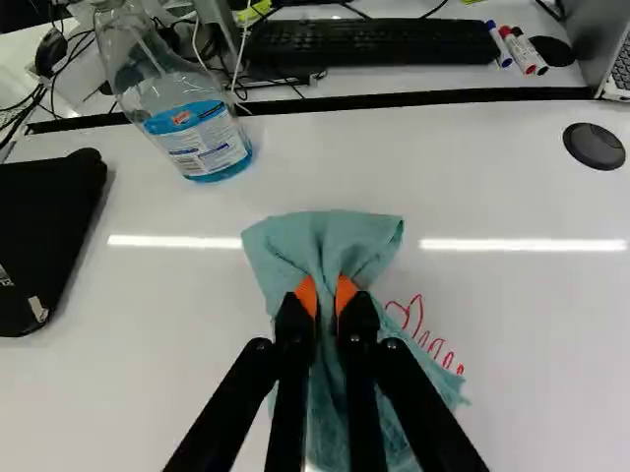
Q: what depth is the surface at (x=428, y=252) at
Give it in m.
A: Approximately 0.293 m.
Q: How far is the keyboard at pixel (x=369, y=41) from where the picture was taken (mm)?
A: Approximately 400 mm.
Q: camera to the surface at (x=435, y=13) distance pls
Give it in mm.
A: Approximately 468 mm.
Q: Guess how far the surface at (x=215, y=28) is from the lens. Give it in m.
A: Approximately 0.363 m.
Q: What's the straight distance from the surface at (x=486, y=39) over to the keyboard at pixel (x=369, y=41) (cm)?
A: Approximately 20.1 cm.
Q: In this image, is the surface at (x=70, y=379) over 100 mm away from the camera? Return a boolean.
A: True
